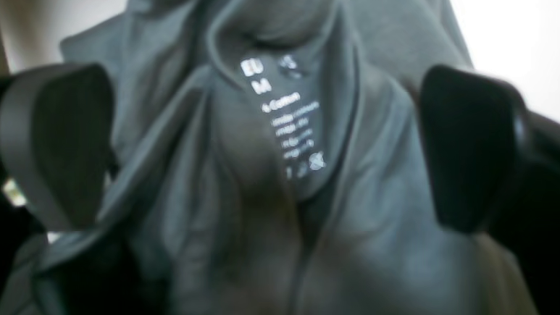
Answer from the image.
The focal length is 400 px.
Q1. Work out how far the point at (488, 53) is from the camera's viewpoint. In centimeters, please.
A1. Roughly 15.5 centimeters from the viewpoint.

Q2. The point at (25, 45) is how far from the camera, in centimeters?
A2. About 17.4 centimeters.

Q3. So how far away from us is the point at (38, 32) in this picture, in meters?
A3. Roughly 0.172 meters from the viewpoint.

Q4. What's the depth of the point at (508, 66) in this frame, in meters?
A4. Around 0.156 meters.

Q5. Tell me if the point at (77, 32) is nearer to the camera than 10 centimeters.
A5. no

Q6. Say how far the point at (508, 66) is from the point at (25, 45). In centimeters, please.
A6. Close to 20.8 centimeters.

